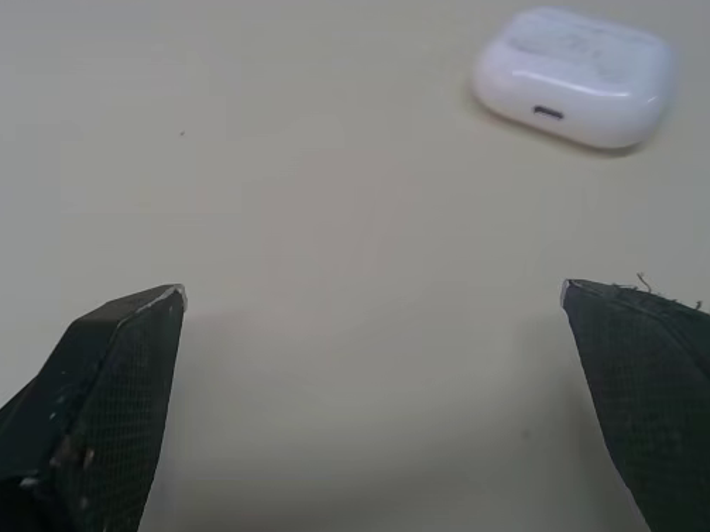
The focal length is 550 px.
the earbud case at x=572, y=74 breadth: 5.2 centimetres
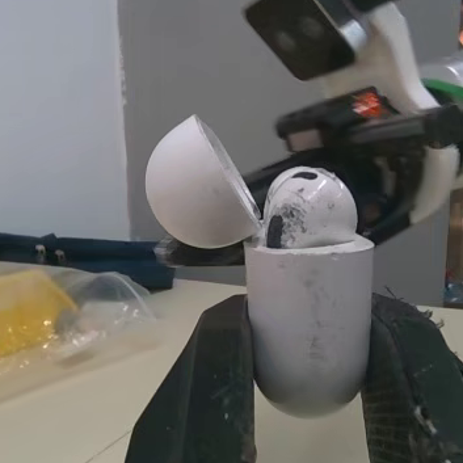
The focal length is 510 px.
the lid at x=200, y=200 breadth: 1.7 centimetres
